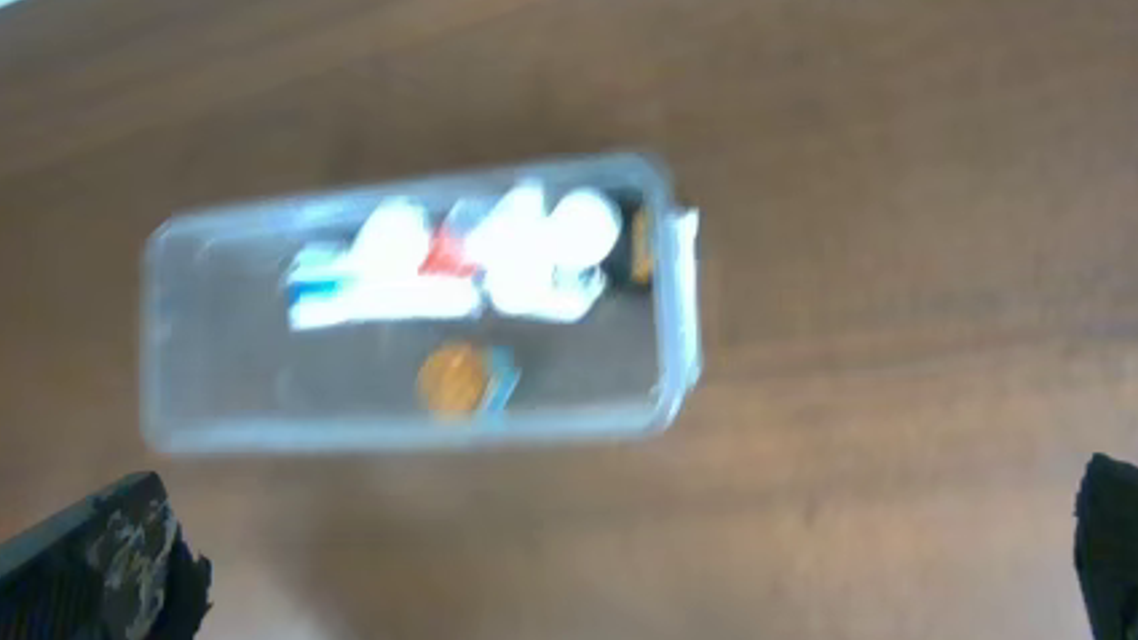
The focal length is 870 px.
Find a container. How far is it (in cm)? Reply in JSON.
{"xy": [258, 389], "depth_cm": 59.5}
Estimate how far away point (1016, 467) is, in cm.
43.6
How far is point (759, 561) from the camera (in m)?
0.47
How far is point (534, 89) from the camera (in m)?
0.56
